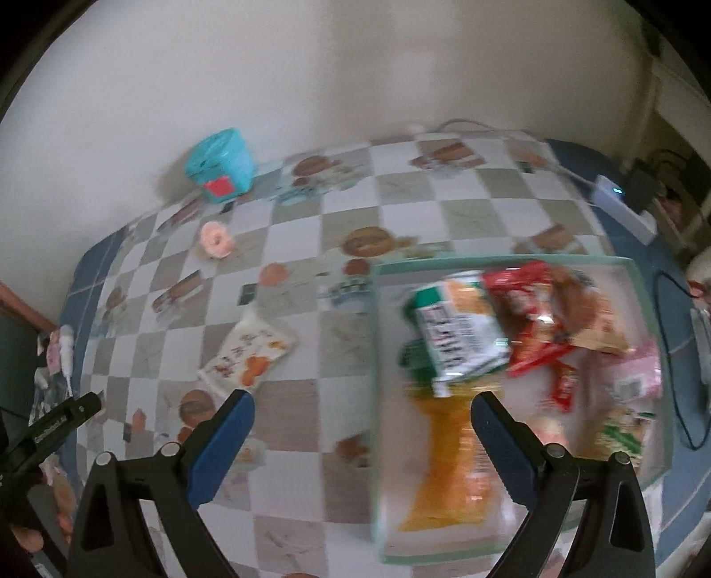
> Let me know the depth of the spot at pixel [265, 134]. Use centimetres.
approximately 32.9 cm
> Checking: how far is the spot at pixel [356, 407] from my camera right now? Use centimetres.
approximately 20.4 cm
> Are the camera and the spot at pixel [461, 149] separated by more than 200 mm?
yes
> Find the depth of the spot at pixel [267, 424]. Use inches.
approximately 8.2 in
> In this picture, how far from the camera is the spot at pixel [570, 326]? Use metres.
approximately 0.179 m
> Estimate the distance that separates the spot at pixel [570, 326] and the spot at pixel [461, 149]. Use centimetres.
approximately 27.3 cm
